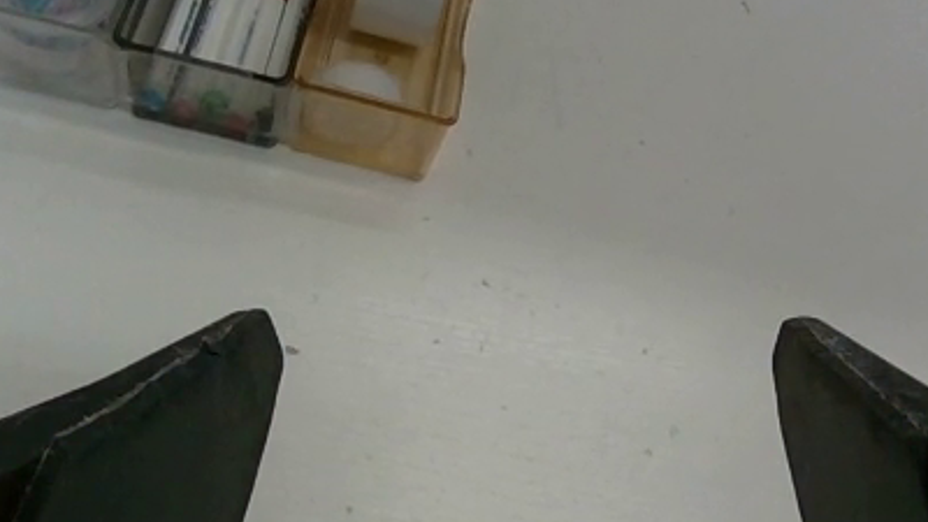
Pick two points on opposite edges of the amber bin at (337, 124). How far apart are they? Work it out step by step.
Physical size: about 8.1 cm
Edges: (318, 3), (463, 42)
Apparent size = sqrt((463 - 318)^2 + (42 - 3)^2) = 150 px
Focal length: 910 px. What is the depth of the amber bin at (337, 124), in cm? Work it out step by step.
Depth = focal length * physical size / apparent size = 910 * 8.1 / 150 = 49.1 cm
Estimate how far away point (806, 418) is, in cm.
13.1
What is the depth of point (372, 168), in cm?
48.8
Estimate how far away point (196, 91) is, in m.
0.436
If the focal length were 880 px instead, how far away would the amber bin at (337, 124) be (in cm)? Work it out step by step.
Depth = focal length * physical size / apparent size = 880 * 8.1 / 150 = 47.5 cm
